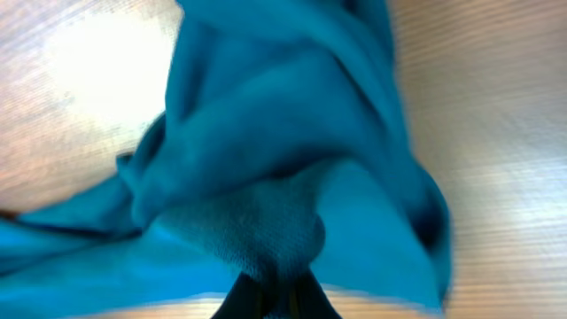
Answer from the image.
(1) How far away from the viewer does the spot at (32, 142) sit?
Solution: Close to 272mm.
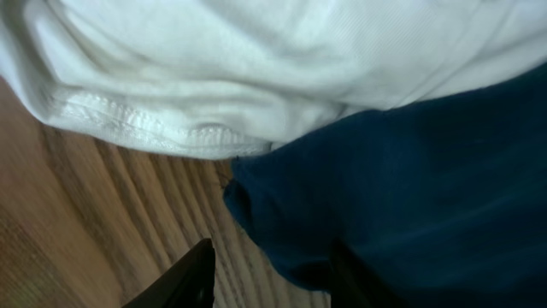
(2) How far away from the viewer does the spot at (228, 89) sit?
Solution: Close to 85mm.
